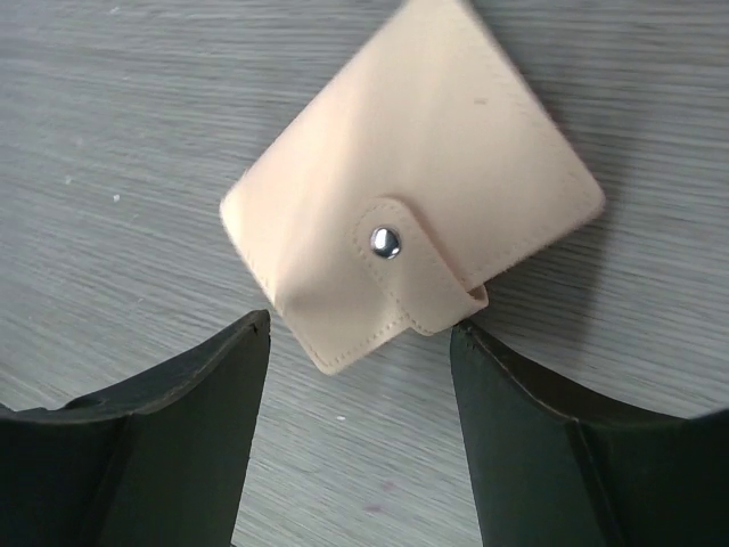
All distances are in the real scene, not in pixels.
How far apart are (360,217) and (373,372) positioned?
0.217 feet

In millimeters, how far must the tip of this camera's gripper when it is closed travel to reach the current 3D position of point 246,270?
61

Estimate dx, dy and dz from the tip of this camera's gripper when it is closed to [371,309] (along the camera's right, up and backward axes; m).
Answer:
(0.005, 0.007, 0.012)

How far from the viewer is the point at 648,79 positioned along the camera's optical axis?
112mm

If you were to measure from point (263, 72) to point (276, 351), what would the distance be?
10.9cm

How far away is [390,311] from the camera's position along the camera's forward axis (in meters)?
0.134

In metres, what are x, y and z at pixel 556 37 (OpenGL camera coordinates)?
(0.051, 0.063, -0.118)

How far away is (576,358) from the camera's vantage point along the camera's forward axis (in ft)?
0.447

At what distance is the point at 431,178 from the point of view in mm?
120

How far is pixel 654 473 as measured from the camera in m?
0.050

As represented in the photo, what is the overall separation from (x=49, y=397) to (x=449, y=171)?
292 millimetres

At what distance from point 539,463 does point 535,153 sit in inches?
2.86

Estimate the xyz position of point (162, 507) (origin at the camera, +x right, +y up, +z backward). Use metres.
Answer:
(-0.034, -0.039, -0.074)

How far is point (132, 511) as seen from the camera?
6.8cm

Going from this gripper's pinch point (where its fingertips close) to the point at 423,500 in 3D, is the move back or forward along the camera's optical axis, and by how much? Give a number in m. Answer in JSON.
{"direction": "forward", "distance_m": 0.026}

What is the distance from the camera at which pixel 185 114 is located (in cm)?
17.7

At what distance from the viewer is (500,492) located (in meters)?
0.096

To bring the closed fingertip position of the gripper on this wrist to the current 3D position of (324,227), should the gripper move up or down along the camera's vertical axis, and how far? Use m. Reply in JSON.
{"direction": "up", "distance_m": 0.032}

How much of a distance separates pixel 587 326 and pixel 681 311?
2.4 centimetres

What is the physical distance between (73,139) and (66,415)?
19.2 centimetres

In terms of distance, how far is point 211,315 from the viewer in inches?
7.82

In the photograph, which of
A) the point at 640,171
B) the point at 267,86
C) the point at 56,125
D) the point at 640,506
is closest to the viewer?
the point at 640,506

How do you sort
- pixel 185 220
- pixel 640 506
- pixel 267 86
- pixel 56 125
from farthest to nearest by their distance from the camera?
pixel 56 125, pixel 185 220, pixel 267 86, pixel 640 506

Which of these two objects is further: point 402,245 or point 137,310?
point 137,310

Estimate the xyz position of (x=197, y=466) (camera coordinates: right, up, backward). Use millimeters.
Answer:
(-34, -39, -89)

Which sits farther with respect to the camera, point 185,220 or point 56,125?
point 56,125

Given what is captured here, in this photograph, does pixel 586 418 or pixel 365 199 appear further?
pixel 365 199
